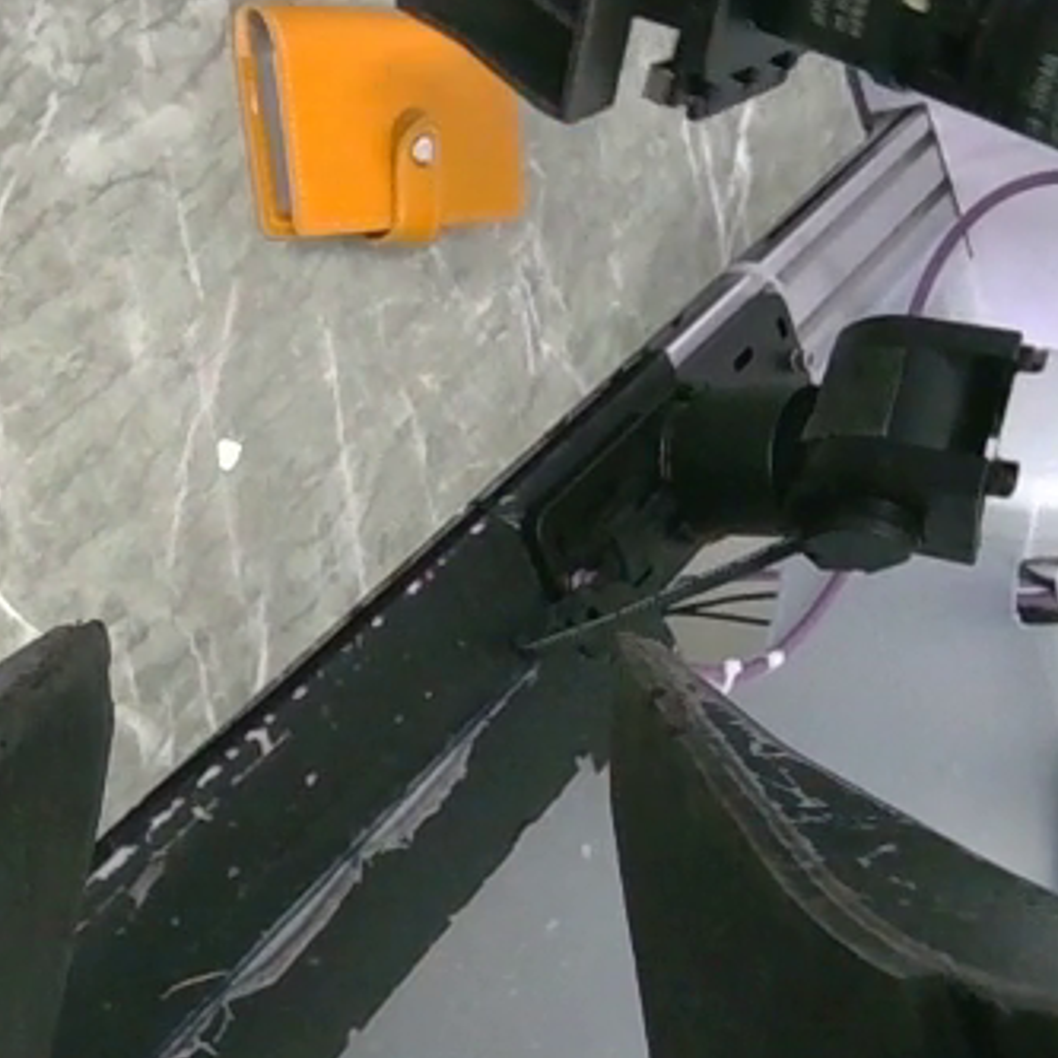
how wide would u say the orange card holder is
Use inches. Tell me briefly.
Looks like 3.0 inches.

